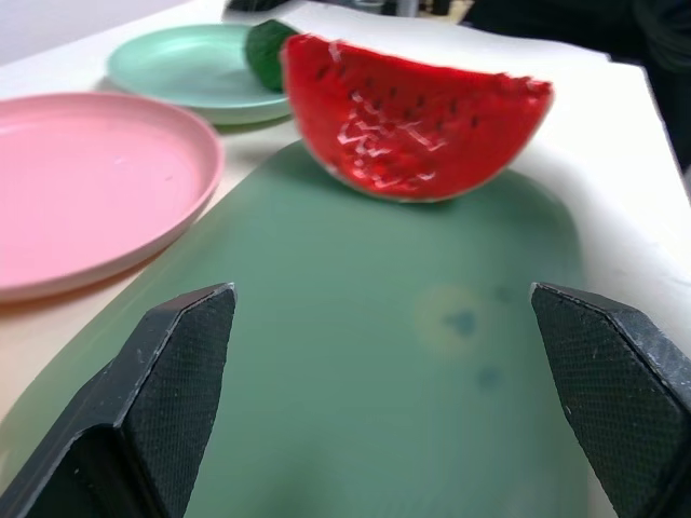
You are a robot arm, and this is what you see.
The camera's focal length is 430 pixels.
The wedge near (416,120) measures 7.8 centimetres across.
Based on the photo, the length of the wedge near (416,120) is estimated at 13.8 centimetres.
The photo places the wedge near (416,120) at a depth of 24.8 centimetres.
